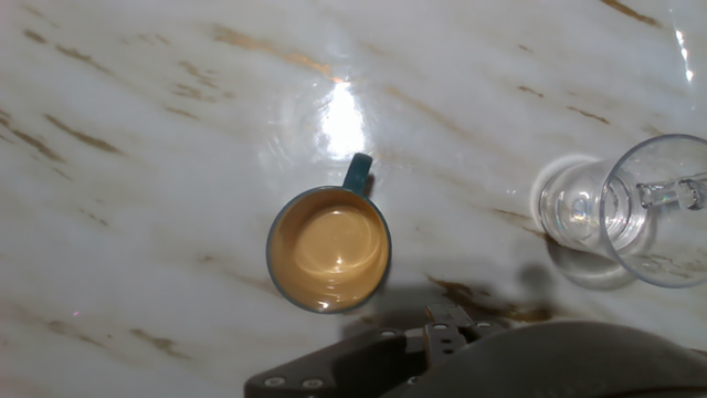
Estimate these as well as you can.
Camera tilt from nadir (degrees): 1 deg
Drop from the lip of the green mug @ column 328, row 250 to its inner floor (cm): 10.3 centimeters
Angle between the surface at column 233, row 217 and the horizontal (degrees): 0 deg
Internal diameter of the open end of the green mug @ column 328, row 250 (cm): 7.7 centimeters
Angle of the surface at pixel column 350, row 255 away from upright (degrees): 88 deg
